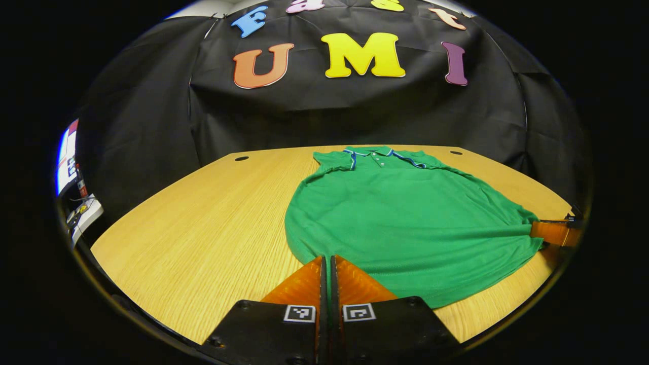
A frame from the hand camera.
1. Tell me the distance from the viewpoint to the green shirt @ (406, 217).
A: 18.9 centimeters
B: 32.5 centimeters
A
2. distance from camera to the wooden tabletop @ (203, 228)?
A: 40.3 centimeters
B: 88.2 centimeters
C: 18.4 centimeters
C
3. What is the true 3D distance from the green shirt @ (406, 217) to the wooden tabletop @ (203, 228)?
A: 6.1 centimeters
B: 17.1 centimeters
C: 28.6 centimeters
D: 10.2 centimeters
C
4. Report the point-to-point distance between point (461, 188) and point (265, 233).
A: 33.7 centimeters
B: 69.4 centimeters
A
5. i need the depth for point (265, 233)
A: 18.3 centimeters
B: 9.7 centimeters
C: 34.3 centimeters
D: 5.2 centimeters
A
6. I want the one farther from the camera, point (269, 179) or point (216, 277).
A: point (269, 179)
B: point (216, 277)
A
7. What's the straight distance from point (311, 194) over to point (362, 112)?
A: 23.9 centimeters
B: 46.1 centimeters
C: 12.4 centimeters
B
